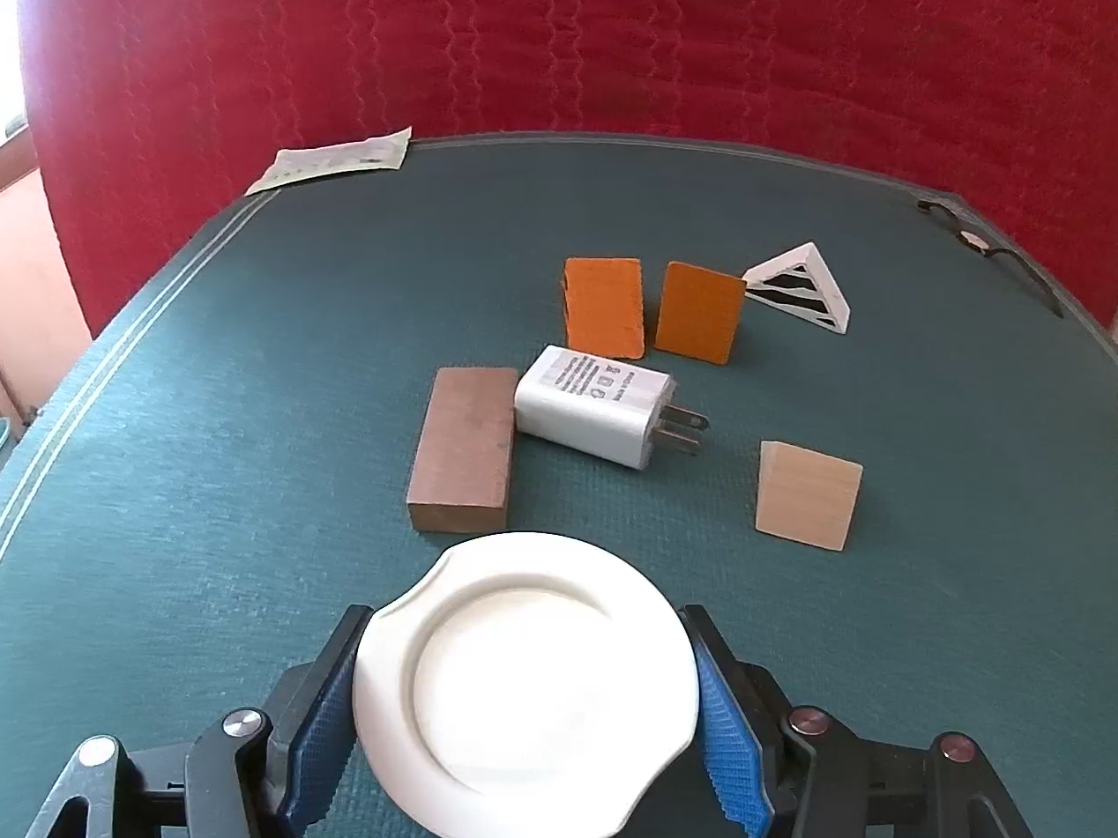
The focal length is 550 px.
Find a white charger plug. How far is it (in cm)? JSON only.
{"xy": [598, 417], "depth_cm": 15.5}
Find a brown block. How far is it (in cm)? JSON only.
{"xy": [464, 448], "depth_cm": 15.5}
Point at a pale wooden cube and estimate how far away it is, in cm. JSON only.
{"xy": [807, 496], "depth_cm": 14.4}
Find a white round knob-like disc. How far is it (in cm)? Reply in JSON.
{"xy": [527, 699], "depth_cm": 9.4}
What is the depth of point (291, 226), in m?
0.32
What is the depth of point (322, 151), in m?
0.43
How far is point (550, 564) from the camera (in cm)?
10.8
